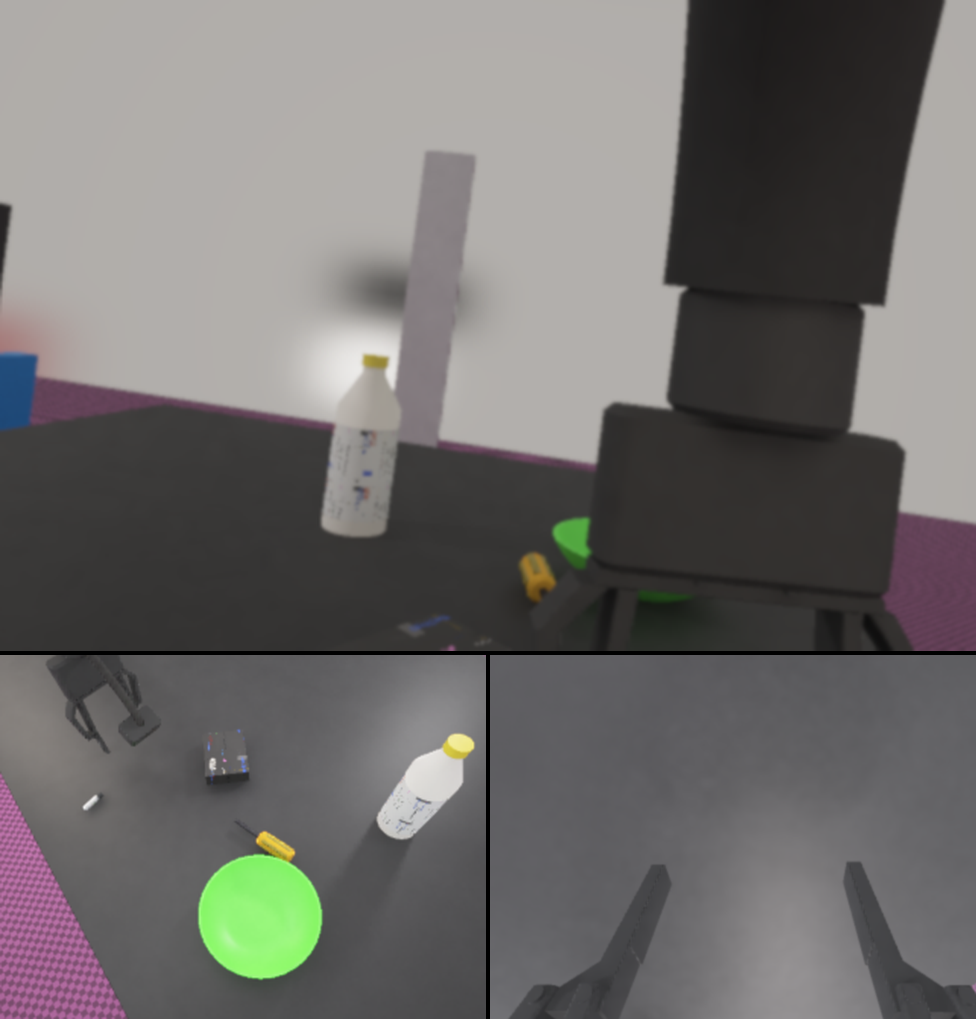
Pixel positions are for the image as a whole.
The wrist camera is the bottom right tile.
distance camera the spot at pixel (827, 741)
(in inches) 4.4 in.
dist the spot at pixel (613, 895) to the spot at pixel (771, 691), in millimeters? 174 mm.
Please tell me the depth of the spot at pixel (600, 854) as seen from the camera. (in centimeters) 18.2 cm.
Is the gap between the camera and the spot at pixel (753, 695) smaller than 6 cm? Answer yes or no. No.
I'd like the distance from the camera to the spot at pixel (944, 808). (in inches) 5.1 in.
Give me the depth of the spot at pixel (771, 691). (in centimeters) 10.3 cm.
